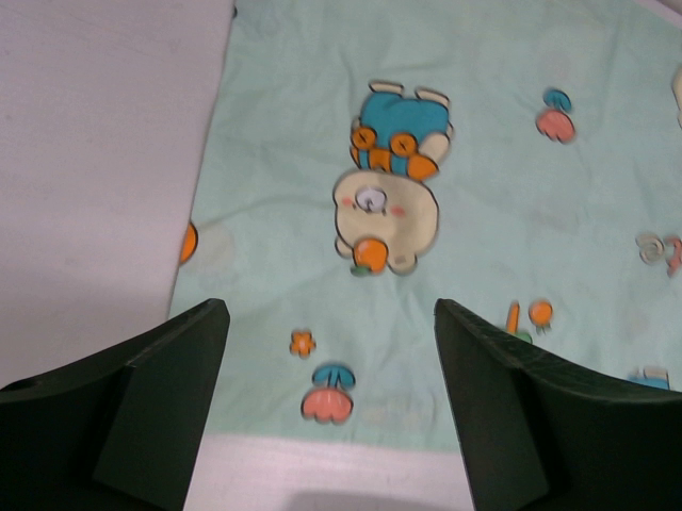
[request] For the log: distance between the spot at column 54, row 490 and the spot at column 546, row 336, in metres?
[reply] Best guess: 0.316m.
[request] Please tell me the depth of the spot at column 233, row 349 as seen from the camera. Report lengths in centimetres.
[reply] I'd estimate 24.5cm.
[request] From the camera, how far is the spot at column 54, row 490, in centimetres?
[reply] The spot at column 54, row 490 sits about 6.3cm away.
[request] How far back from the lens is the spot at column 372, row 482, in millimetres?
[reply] That's 277mm.
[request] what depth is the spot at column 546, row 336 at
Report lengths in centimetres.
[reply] About 31.0cm.
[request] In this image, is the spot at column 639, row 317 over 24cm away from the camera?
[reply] yes
